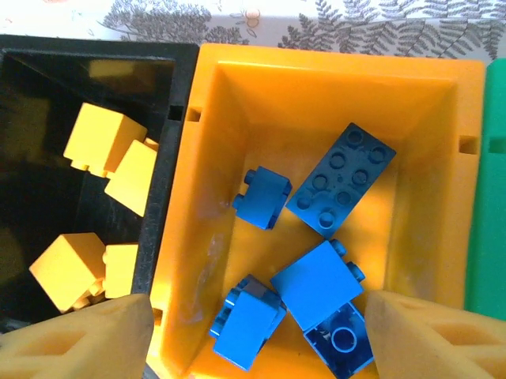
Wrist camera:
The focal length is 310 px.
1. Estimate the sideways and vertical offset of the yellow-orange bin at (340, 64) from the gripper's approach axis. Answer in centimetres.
right: 3.5 and up: 6.5
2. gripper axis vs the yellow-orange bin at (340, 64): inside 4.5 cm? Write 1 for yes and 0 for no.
0
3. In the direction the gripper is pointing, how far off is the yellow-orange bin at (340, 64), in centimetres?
6.9
